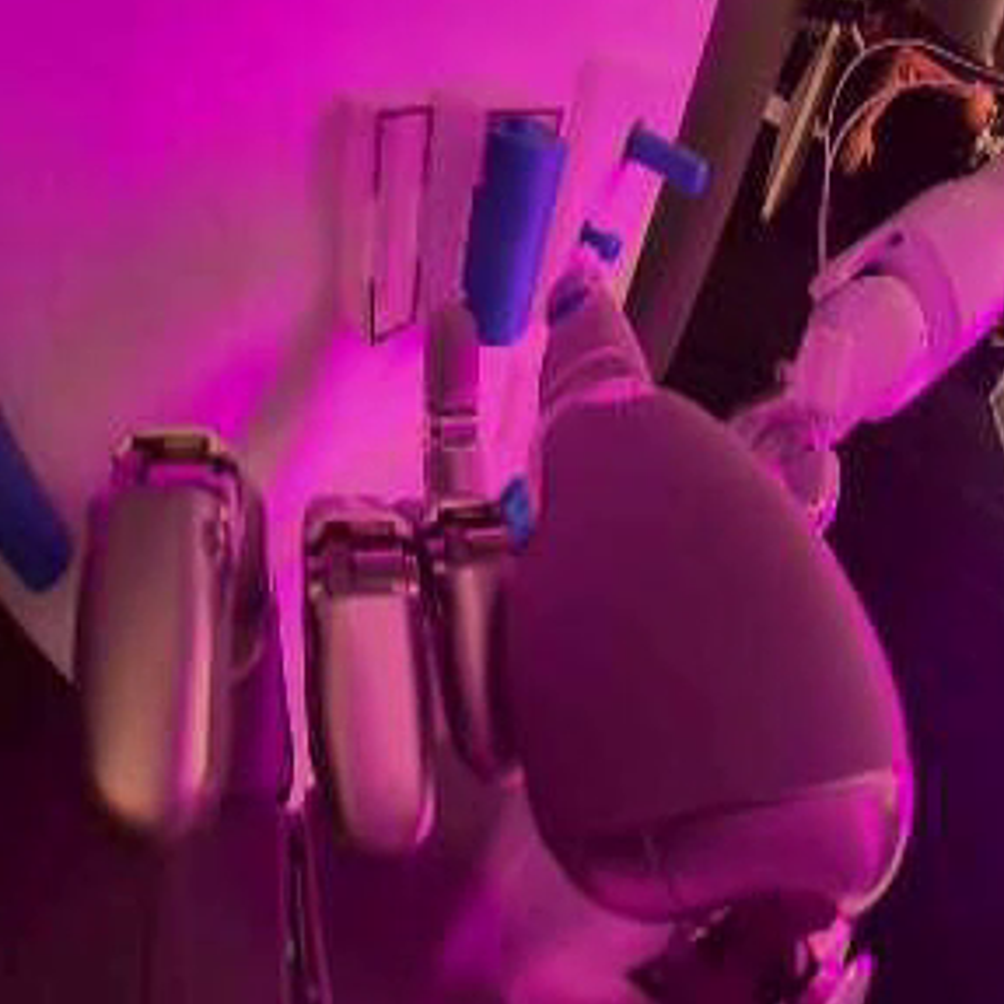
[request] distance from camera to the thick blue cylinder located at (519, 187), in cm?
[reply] 13.0 centimeters.
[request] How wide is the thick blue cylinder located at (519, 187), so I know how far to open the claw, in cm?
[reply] 2.4 centimeters.
